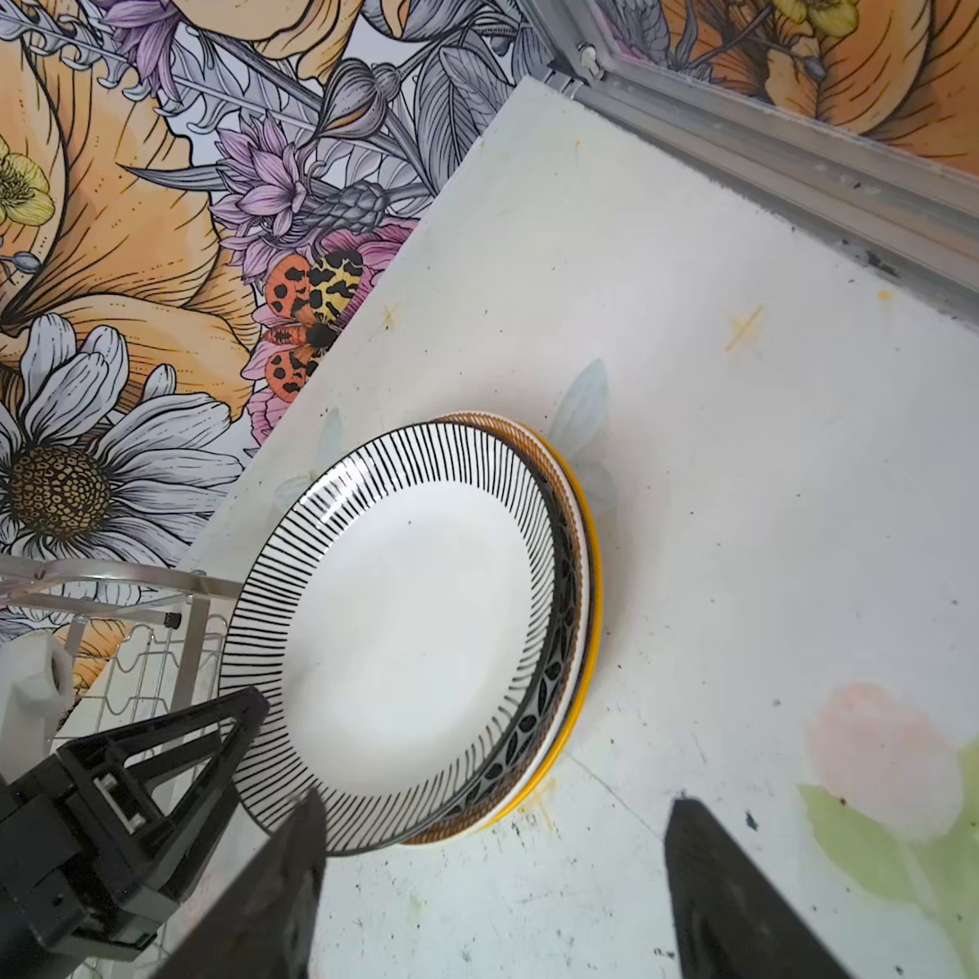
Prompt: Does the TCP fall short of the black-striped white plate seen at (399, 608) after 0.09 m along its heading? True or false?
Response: true

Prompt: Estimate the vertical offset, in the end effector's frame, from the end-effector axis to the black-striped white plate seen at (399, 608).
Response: down by 0.104 m

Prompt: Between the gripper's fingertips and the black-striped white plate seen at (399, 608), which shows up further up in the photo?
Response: the black-striped white plate seen at (399, 608)

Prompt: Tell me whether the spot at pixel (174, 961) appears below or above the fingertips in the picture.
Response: below

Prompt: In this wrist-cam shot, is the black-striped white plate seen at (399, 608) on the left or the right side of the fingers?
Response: left

